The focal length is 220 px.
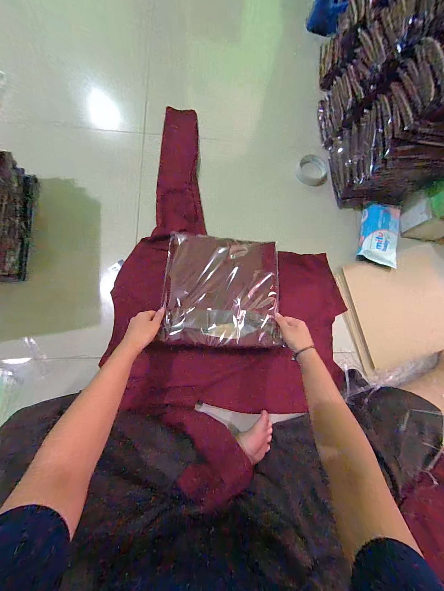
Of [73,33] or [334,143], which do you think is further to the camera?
[73,33]

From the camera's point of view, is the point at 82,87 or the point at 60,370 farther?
the point at 82,87

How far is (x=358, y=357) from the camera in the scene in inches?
21.38

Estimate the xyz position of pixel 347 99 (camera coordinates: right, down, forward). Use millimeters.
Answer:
(336, -525, 587)

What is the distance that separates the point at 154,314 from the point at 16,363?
1.014 feet

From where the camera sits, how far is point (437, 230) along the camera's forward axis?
569 millimetres

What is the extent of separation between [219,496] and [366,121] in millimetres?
854

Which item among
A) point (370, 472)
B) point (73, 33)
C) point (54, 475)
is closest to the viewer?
point (54, 475)

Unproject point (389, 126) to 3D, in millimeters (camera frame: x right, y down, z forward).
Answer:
(363, -366, 476)

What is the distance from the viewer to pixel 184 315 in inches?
18.33

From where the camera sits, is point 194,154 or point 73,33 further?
point 73,33

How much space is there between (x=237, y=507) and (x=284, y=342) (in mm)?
288

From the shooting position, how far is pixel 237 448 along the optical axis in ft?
1.395

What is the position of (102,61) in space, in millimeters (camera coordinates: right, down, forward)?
(-499, -977, 916)

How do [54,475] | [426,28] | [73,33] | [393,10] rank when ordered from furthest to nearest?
[73,33] → [393,10] → [426,28] → [54,475]

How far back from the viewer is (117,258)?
0.522m

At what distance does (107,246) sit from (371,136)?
67.5cm

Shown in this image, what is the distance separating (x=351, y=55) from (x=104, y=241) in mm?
806

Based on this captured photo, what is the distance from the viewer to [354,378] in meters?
0.519

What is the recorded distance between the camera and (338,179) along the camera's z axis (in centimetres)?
60.6

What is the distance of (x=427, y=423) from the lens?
437 mm

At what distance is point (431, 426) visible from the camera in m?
0.434

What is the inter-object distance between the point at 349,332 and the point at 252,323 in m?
0.275
